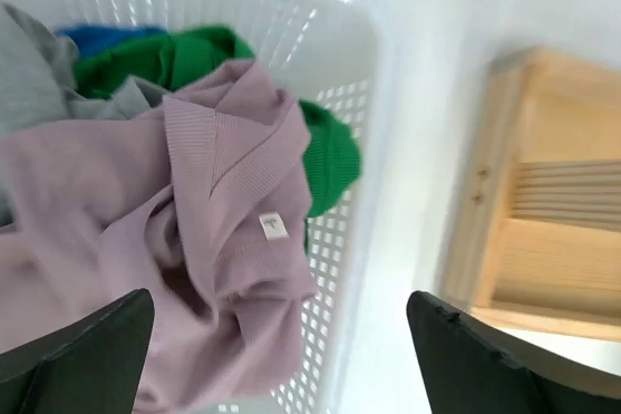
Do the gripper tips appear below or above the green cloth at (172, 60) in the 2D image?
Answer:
The gripper tips appear below the green cloth at (172, 60) in the 2D image.
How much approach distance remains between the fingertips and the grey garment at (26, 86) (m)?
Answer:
0.120 m forward.
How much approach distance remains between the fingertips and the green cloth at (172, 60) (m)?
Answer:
0.180 m forward.
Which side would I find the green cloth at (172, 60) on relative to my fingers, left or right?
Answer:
It's left for the green cloth at (172, 60).
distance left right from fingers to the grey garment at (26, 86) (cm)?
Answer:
Roughly 13.4 cm left.
